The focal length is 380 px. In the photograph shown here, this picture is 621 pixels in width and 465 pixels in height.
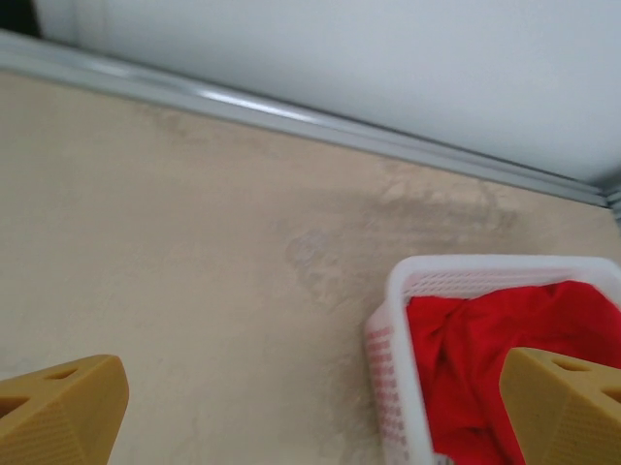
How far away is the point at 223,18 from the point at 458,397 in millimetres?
446

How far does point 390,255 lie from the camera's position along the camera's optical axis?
0.44 meters

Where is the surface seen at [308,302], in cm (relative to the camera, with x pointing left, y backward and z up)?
(-0.1, -37.1, -7.1)

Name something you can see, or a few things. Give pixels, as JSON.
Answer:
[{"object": "basket", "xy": [386, 334]}]

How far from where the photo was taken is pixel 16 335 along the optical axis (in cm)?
26.6

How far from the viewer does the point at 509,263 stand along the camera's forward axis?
0.36 metres

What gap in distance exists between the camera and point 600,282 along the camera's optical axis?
436 millimetres

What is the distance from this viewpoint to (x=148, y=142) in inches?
14.26

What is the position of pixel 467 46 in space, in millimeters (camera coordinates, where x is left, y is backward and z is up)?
(-194, -454, 222)

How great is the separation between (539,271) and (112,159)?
43.3cm

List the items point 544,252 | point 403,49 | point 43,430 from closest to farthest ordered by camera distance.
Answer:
point 43,430 < point 403,49 < point 544,252

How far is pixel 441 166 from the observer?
0.54m

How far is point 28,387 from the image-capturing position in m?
0.07

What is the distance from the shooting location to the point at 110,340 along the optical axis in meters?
0.29

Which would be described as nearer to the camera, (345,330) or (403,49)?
(345,330)

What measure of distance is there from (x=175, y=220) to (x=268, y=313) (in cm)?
12.1

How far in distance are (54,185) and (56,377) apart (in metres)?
0.29

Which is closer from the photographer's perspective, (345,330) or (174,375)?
(174,375)
